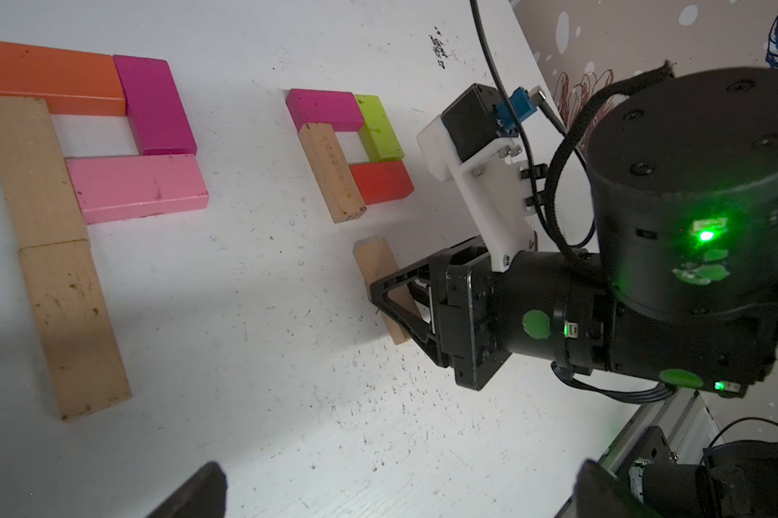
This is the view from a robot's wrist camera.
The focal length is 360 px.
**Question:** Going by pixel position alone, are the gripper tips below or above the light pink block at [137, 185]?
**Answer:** below

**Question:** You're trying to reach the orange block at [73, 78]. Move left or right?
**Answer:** left

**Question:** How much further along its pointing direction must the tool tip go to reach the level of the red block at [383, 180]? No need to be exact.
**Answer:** 245 mm

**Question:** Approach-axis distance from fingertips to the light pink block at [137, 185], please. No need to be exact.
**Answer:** 132 mm

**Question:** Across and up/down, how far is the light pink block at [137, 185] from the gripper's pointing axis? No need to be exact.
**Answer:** 141 mm left, then 40 mm up

